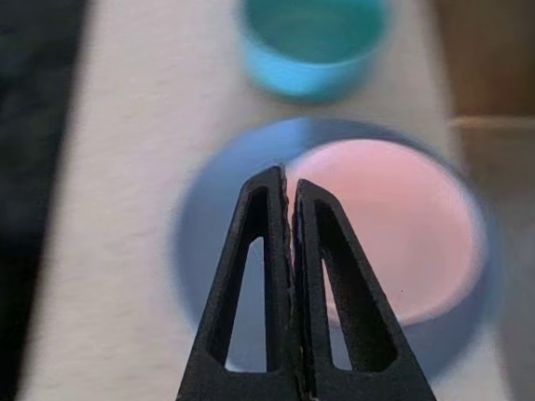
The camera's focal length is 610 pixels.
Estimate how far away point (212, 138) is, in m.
0.45
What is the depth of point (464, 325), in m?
0.34
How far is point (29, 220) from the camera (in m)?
0.41
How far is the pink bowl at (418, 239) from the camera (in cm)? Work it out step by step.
Physical size ≈ 12.2 cm
Opposite edges: (324, 145), (469, 291)
Size in pixels = √((469 − 324)² + (291 − 145)²) = 206 px
Distance = focal length × physical size / size in pixels = 610 × 12.2 / 206 = 36.1 cm
